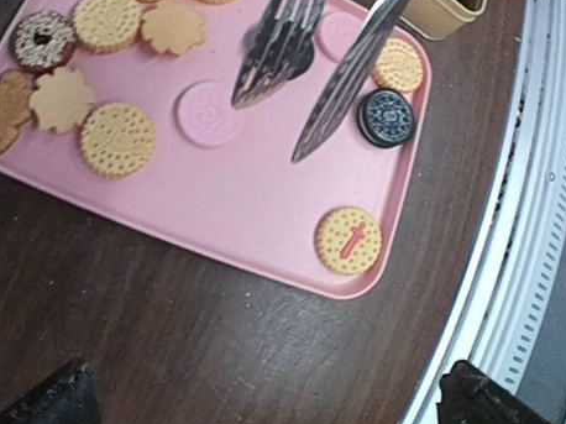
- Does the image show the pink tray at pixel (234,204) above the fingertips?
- yes
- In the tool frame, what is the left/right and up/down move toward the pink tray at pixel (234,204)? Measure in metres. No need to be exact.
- left 0.02m, down 0.04m
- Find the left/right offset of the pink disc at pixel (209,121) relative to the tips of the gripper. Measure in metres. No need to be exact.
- left 0.04m
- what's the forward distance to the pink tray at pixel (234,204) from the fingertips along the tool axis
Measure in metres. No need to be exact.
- 0.18m
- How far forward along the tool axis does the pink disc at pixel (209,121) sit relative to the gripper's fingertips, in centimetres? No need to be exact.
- 20cm
